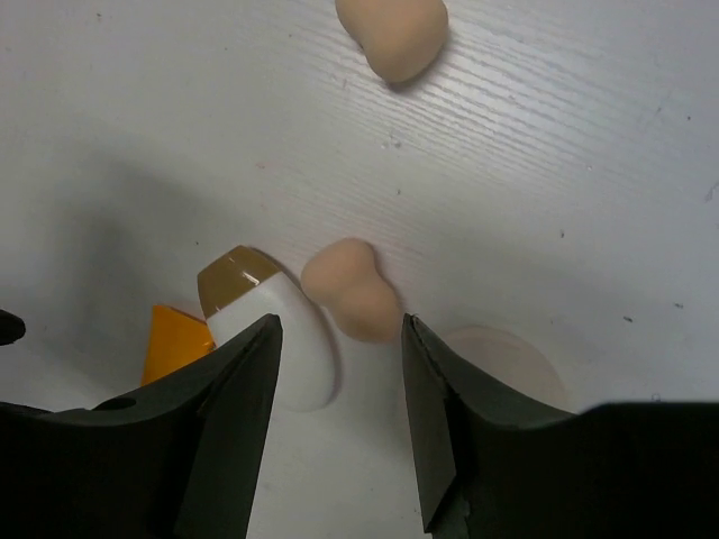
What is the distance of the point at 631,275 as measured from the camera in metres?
0.206

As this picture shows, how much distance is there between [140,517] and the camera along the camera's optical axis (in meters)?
0.061

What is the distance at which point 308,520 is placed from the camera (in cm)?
28.3

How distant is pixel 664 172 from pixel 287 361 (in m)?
0.203

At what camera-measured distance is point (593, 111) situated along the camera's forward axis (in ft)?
0.643

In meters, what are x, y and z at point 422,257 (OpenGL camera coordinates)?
(0.033, 0.010, -0.229)

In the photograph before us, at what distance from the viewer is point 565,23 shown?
192mm

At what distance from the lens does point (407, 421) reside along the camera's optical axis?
24.9 centimetres

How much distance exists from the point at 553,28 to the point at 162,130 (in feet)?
0.689

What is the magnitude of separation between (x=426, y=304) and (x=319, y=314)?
0.060 metres

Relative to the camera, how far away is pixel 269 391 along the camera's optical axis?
0.133 metres

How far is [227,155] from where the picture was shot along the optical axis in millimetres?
245

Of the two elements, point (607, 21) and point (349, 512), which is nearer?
point (607, 21)

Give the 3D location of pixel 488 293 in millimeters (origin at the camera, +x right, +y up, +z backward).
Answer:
(65, -9, -225)

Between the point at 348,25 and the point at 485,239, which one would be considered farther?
the point at 485,239

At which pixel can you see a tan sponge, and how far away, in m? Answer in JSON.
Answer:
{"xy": [351, 289], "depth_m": 0.208}

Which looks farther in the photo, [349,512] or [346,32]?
[349,512]

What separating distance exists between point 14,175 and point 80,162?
0.184 ft
